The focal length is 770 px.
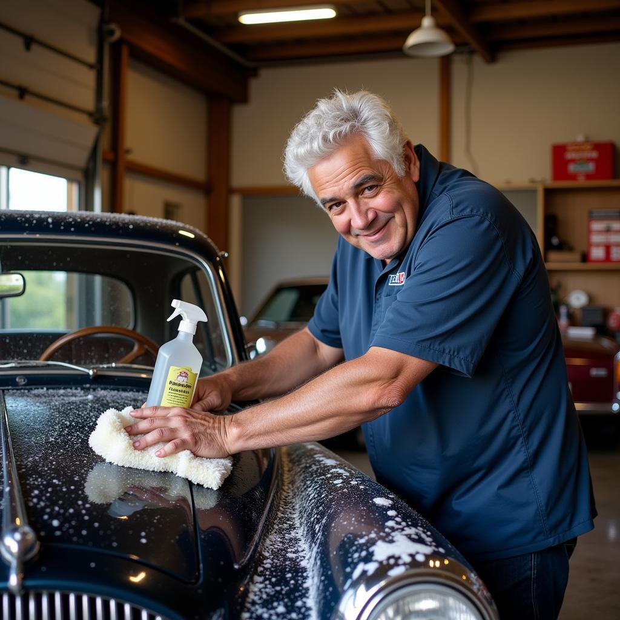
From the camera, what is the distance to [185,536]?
1354 millimetres

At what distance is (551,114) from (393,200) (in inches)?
369

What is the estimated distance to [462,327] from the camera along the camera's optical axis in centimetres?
155

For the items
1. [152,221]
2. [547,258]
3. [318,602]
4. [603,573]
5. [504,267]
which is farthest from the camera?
[547,258]

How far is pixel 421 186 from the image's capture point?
1.83 meters

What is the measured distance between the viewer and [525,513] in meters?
1.67

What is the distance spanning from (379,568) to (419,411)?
56cm

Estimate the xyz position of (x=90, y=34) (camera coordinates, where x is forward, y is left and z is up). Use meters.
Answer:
(8.30, 2.38, 2.98)

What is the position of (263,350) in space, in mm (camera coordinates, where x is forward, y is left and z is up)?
(2682, 162, -143)

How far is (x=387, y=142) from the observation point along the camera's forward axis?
173cm

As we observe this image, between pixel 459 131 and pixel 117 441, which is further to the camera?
pixel 459 131

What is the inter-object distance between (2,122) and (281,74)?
5.42 meters

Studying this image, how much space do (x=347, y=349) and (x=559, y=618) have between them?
6.69 ft

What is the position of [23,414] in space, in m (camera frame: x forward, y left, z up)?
(1.89, 0.70, -0.26)

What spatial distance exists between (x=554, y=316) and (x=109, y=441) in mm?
1037

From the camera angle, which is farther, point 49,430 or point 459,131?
point 459,131

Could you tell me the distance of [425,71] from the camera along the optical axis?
1073 centimetres

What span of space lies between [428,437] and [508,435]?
177mm

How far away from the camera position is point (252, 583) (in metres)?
1.34

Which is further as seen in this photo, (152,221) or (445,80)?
(445,80)

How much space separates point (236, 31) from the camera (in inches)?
399

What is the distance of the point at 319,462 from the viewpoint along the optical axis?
2014 millimetres

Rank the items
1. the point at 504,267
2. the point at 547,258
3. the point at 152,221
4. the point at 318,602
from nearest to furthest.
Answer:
the point at 318,602, the point at 504,267, the point at 152,221, the point at 547,258
